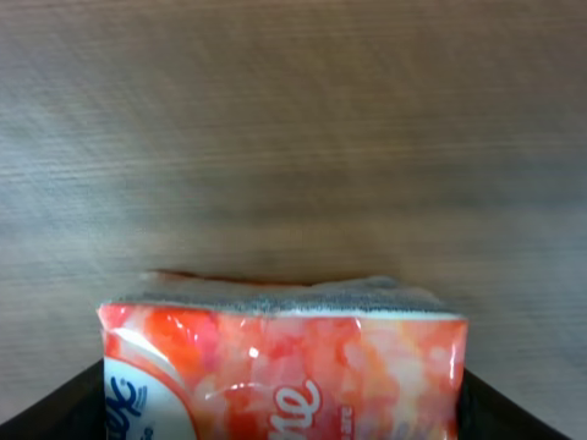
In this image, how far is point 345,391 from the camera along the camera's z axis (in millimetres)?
71

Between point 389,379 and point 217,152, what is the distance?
2.53 inches

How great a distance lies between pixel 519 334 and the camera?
0.341 feet

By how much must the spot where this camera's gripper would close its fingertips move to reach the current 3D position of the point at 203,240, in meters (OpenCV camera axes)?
(-0.019, -0.029, 0.005)

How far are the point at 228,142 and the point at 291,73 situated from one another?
0.02 m

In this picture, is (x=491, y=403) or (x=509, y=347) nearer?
(x=491, y=403)

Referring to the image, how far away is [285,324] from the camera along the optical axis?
71 mm

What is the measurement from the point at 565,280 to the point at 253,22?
10.3 cm

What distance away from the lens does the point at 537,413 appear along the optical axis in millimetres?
105

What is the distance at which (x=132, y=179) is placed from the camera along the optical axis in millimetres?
98

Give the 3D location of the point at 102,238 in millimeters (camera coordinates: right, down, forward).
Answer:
(-49, 5, 99)

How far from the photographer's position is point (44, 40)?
96 mm

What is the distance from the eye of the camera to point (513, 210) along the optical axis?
0.10m

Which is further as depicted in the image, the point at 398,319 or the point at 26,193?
the point at 26,193

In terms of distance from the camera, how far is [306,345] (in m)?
0.07

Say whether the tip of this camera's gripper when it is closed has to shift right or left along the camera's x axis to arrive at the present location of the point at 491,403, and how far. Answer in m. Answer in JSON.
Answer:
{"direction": "right", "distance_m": 0.036}

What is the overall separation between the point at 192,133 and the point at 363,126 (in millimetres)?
43

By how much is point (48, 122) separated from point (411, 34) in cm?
9.3

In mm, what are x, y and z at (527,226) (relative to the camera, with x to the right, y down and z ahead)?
(60, 2, 103)

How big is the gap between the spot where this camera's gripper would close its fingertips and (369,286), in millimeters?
29

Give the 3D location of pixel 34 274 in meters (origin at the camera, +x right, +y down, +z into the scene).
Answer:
(-0.066, 0.014, 0.099)

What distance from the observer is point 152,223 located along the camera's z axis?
0.325 ft

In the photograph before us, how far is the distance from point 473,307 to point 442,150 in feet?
0.13

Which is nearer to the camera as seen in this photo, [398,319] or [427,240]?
[398,319]
